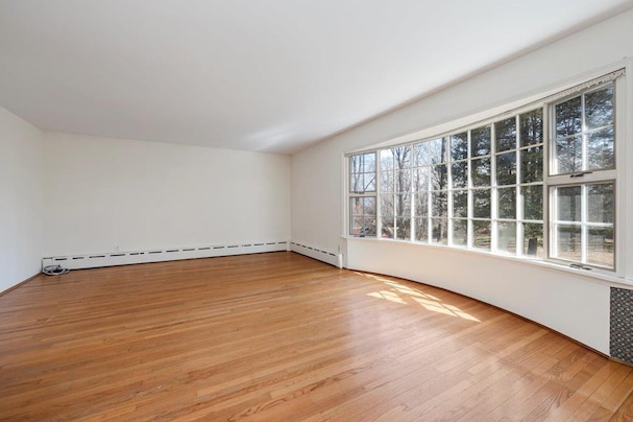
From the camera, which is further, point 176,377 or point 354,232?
point 354,232

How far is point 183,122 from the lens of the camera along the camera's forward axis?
4706 millimetres

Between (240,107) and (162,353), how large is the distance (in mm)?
3286

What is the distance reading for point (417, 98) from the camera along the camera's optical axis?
365 centimetres

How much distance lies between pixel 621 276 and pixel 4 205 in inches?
296

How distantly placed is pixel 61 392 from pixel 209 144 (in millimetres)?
5384

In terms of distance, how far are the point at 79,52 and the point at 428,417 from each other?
13.8 feet

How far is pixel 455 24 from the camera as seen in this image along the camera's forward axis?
83.7 inches

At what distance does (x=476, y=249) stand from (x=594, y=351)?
145cm

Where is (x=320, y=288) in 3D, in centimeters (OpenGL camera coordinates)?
(7, -123, -407)

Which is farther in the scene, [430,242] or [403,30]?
[430,242]

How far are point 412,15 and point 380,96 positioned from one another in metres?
1.52

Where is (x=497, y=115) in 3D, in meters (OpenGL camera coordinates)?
(2.20, 1.16, -3.07)

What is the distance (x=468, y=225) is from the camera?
356 centimetres

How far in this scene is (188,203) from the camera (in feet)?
21.0

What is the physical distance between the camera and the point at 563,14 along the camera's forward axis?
2044mm

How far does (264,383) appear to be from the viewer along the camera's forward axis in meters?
1.90

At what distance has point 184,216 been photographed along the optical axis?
636 cm

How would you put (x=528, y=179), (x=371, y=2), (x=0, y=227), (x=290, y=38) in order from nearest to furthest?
(x=371, y=2)
(x=290, y=38)
(x=528, y=179)
(x=0, y=227)

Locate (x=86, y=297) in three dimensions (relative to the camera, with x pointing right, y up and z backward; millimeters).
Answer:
(-3341, -1247, -3782)

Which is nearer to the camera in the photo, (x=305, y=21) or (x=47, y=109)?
(x=305, y=21)

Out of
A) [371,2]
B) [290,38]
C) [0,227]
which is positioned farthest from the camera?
[0,227]

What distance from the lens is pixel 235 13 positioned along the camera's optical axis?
2002 millimetres
